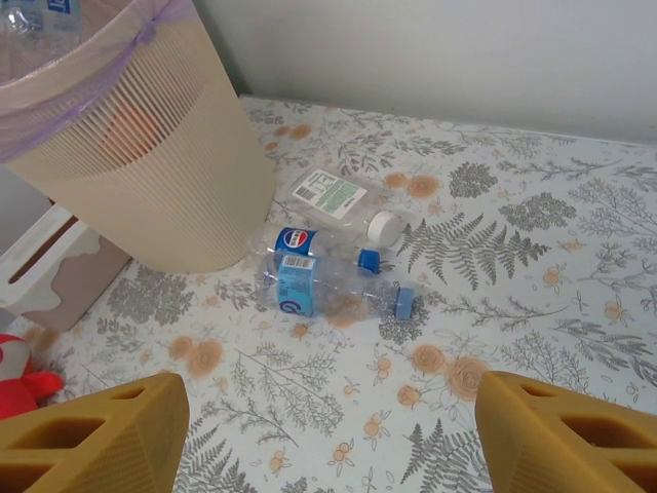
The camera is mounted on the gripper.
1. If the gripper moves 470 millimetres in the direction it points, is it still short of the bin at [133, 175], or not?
No.
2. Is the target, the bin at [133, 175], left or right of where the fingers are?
Left.
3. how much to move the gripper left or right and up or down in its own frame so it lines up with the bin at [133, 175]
195 millimetres left and 42 millimetres down.
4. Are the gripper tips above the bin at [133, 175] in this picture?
No.
